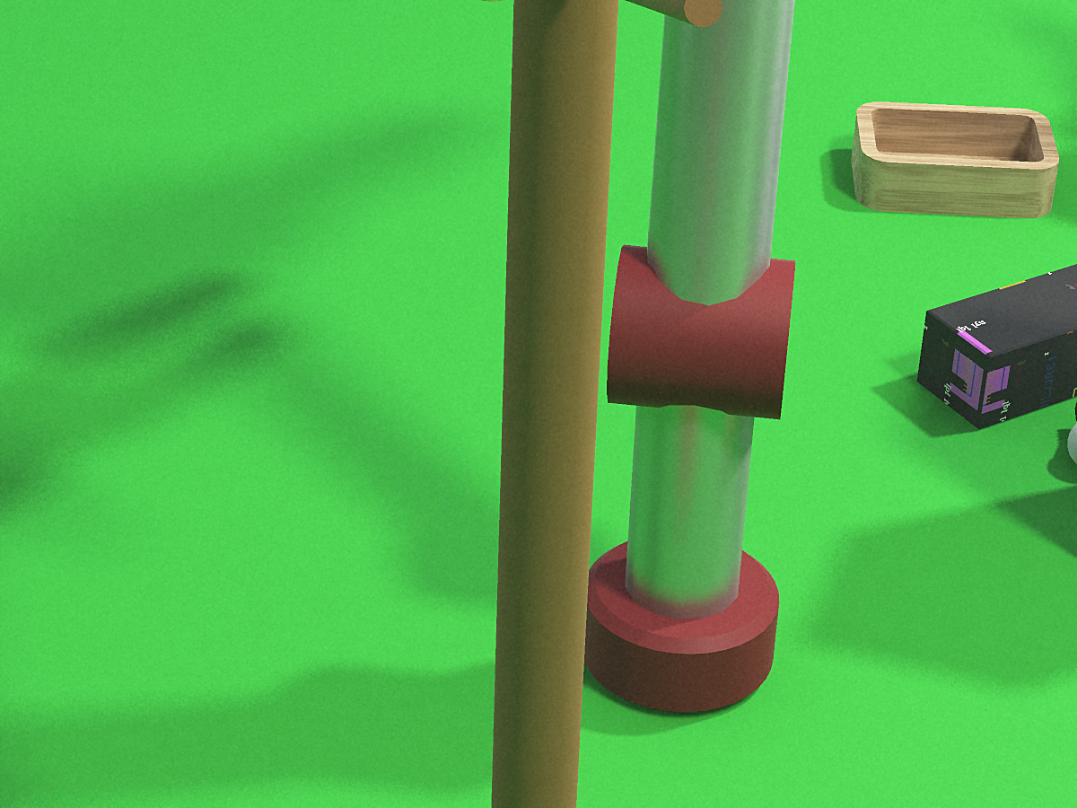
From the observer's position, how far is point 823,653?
38.06 inches

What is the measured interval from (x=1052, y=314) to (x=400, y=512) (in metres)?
0.300

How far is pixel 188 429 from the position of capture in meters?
1.079

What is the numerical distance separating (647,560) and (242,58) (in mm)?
558

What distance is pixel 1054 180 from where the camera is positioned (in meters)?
1.252

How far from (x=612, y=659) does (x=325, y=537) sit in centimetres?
14.9

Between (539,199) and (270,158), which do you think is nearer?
(539,199)

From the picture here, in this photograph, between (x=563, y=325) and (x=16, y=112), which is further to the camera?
(x=16, y=112)

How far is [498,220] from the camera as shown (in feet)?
4.064

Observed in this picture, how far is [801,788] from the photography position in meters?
0.903

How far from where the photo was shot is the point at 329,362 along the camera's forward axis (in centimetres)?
112.7

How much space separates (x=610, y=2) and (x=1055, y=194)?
0.752 meters

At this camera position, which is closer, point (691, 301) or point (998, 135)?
point (691, 301)

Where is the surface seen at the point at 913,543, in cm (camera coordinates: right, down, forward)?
(15.1, 5.6, 102.7)

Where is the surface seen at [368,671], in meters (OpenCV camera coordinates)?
(-0.063, 0.100, 0.949)

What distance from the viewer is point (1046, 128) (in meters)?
1.278

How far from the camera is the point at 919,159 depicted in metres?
1.246
